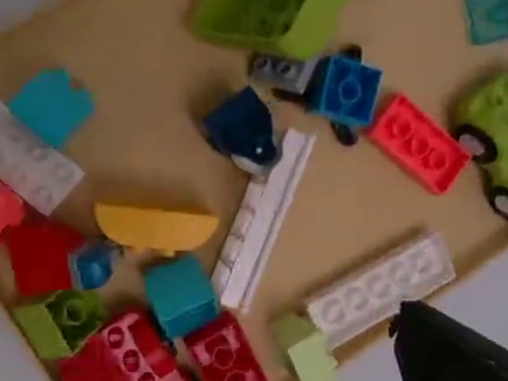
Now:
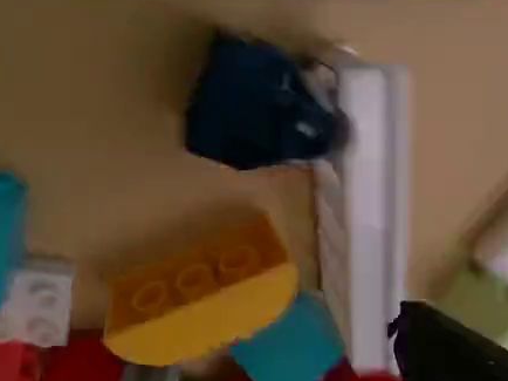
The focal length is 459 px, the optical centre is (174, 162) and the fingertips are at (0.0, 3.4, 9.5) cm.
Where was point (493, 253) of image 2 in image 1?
[316, 306]
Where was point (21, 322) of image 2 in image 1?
[33, 184]
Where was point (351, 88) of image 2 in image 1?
[290, 137]
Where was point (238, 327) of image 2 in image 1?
[167, 242]
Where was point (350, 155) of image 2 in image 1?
[274, 168]
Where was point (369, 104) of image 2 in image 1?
[294, 148]
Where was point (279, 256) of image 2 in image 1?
[207, 213]
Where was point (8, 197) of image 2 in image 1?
[84, 106]
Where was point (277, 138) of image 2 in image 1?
[246, 142]
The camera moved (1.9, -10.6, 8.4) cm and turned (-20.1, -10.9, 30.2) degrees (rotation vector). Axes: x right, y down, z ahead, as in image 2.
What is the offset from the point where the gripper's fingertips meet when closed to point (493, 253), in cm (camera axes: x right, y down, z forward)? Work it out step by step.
In image 1: (316, 306)
Lens distortion: small
With the camera's turn undone = (316, 306) rotated by (20.1, 10.9, -30.2) degrees = (428, 32)
Disparity in y = 32 − 253 = -221 px
Pixels from centre = 32 − 162 = -130 px
Depth = (focal length × move down − pixels from centre × move ahead) / disparity = (459 × (-10.6) − (-130) × 8.4) / (-221) = (-4865.4 − (-1092)) / (-221) = -3773.4 / (-221) = 17.1 cm
Right of the camera ≈ 12.1 cm
Down from the camera ≈ 3.4 cm
From the fingertips = (right, down, depth) − fingertips = (12.1, 3.4, 17.1) − (0.0, 3.4, 9.5) = (12.1, 0.0, 7.6) cm
Between the fingers? no
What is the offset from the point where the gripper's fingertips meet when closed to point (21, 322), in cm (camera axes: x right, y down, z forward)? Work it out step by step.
In image 1: (33, 184)
Lens distortion: small
With the camera's turn undone = (33, 184) rotated by (20.1, 10.9, -30.2) degrees = (107, 74)
Disparity in y = 74 − 322 = -248 px
Pixels from centre = 74 − 162 = -88 px
Depth = (focal length × move down − pixels from centre × move ahead) / disparity = (459 × (-10.6) − (-88) × 8.4) / (-248) = (-4865.4 − (-739.2)) / (-248) = -4126.2 / (-248) = 16.6 cm
Right of the camera = (x − centre x) × depth / focal length = (21 − 174) × 16.6 / 459 = -5.5 cm
Down from the camera = (y − centre y) × depth / focal length = (322 − 162) × 16.6 / 459 = 5.8 cm
From the fingertips = (right, down, depth) − fingertips = (-5.5, 5.8, 16.6) − (0.0, 3.4, 9.5) = (-5.5, 2.4, 7.1) cm
Between the fingers? no
